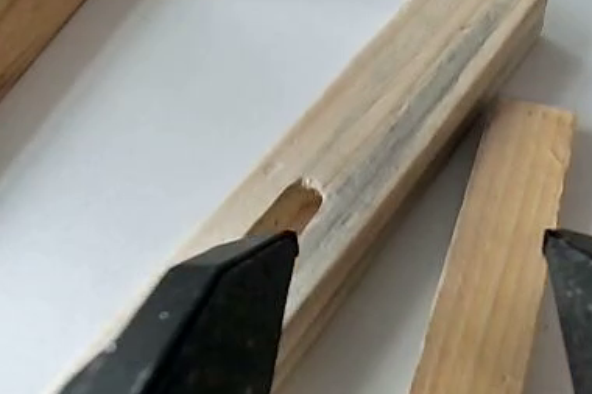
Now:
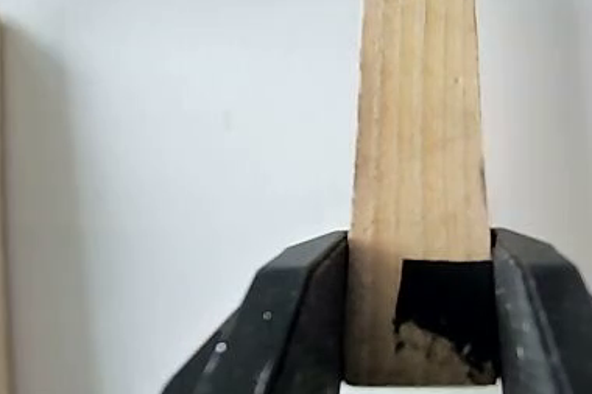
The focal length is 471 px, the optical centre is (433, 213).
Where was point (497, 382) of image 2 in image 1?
on the gripper
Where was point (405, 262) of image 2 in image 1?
moved
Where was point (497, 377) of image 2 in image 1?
on the gripper
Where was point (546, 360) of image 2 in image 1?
on the gripper
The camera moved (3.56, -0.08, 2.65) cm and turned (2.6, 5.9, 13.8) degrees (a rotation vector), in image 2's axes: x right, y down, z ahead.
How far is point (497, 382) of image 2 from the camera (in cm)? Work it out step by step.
In image 1: it moves with the camera, so can't triangulate
Depth ~ 8.3 cm
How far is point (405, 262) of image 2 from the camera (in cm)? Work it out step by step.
In image 1: it moved, so can't triangulate
Depth ~ 8.9 cm
